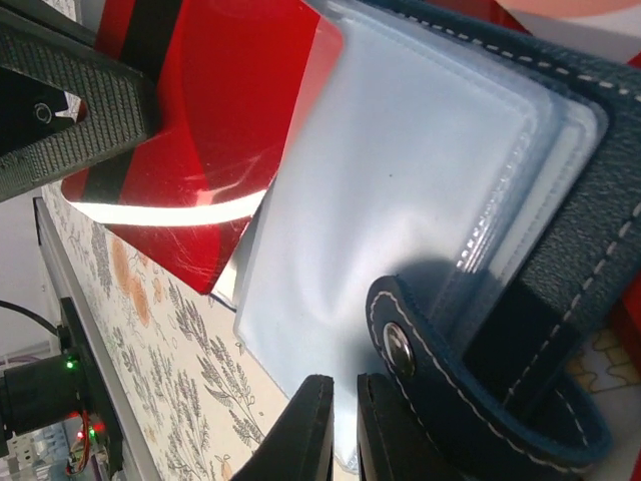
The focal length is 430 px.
How far away from the viewer does pixel (140, 45) sit? Answer in cm.
Around 10.3 cm

Which is farther from the spot the photo was taken from, pixel (189, 414) or pixel (274, 242)?
Pixel (189, 414)

In terms of distance from the camera, does pixel (116, 168) exceed pixel (561, 328)? Write 1 for yes and 0 for no.
1

Estimate how far pixel (407, 268) lies from pixel (140, 45) in the physical scene. Answer in cm.
Around 8.1 cm

Tell me if pixel (407, 268) is beyond 3 cm from the camera. Write 1 for yes and 0 for no.
1

How far away from the viewer does pixel (417, 306) sit? Answer in cm.
Around 7.3 cm

Q: distance between pixel (561, 328) and pixel (417, 306)? Answer in cm.
Around 2.2 cm

